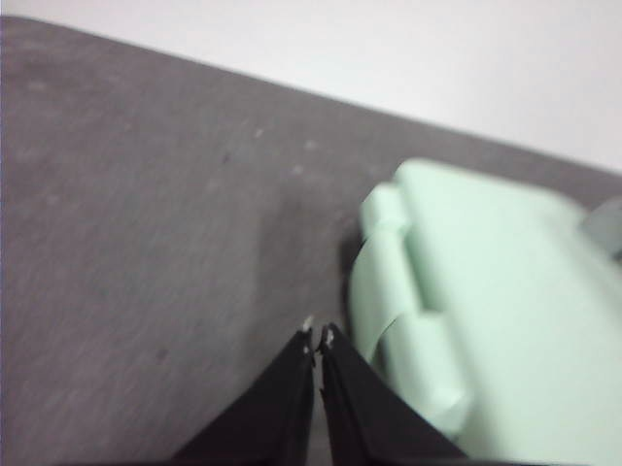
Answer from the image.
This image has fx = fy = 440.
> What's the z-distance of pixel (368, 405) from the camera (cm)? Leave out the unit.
8.0
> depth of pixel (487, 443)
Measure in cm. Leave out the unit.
17.5
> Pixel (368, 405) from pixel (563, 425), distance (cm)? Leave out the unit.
13.9
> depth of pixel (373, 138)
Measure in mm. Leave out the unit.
616
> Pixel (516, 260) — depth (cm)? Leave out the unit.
27.1
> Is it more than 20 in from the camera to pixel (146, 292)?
no
